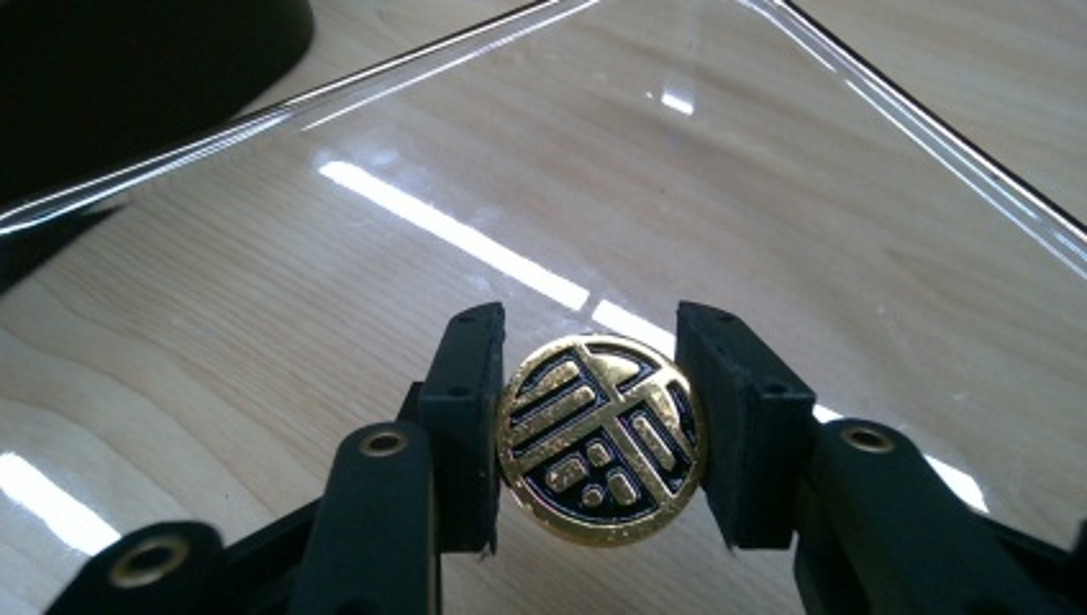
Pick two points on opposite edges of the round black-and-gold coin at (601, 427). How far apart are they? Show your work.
Physical span ≈ 3.1 cm
Endpoints: (601, 336), (601, 544)
Span in pixels = 544 − 336 = 208 px
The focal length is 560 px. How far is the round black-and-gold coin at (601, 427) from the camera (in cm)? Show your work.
Depth = focal length × physical span ÷ span in pixels = 560 × 3.1 ÷ 208 = 8.3 cm
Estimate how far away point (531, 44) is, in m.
0.228
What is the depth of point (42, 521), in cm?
13.7
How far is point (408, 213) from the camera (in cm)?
18.6
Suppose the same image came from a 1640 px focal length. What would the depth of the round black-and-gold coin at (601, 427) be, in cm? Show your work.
Depth = focal length × physical span ÷ span in pixels = 1640 × 3.1 ÷ 208 = 24.4 cm
